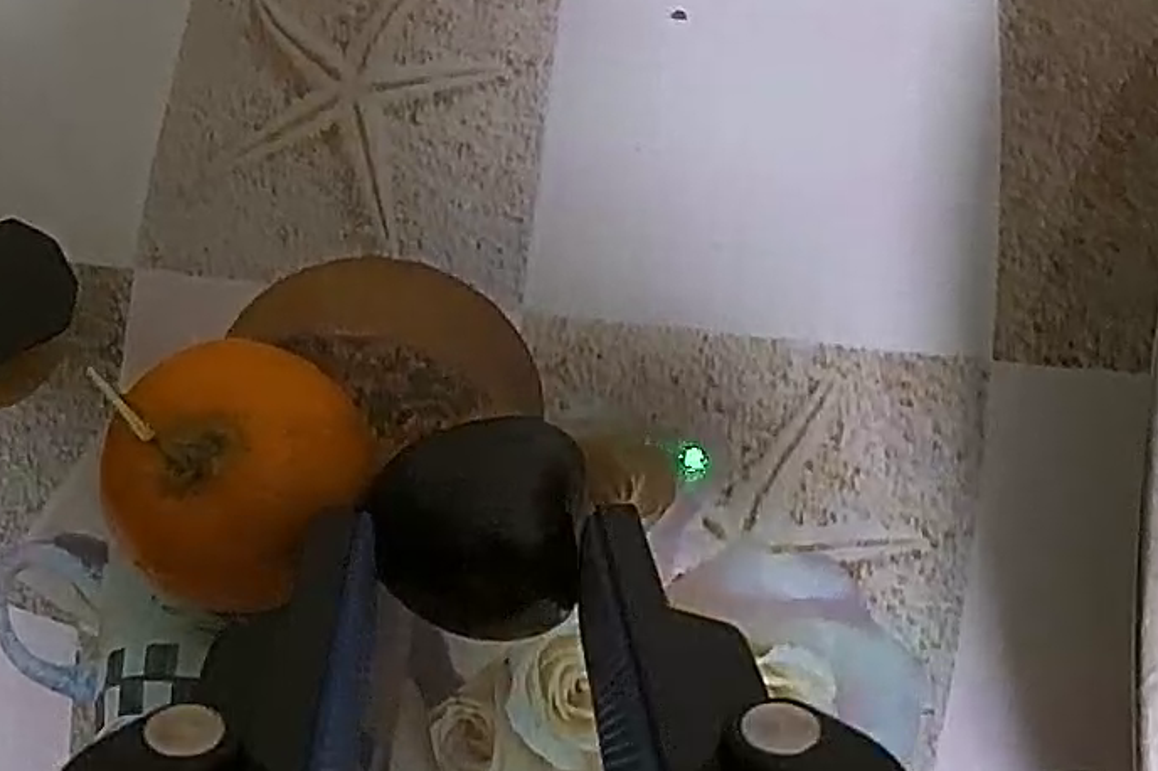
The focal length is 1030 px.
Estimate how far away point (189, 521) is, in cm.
12.4
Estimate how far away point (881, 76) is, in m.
0.139
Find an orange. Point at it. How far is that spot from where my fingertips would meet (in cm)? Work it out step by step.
Where the fingertips would meet: pixel (473, 557), depth ≈ 12.9 cm
Orange: pixel (260, 440), depth ≈ 12.7 cm
Ahead = object depth − fingertip depth = 12.7 − 12.9 = -0.2 cm
Right of the fingertips ≈ -2.7 cm
Down from the fingertips ≈ -1.6 cm
Straight-line distance = √(ahead² + right² + down²) = √((-0.2)² + (-2.7)² + (-1.6)²) = 3.1 cm
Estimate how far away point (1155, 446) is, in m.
0.092
